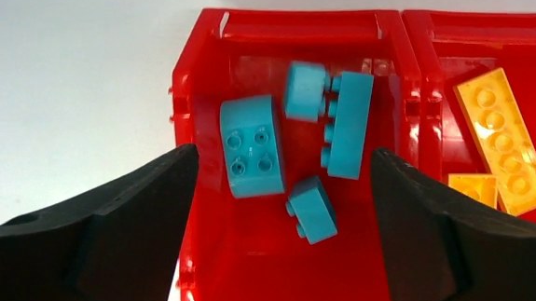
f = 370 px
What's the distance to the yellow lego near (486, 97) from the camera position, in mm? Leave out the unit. 231
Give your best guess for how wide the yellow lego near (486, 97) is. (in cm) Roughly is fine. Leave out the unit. 3
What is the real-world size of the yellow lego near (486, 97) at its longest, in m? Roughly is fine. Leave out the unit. 0.09
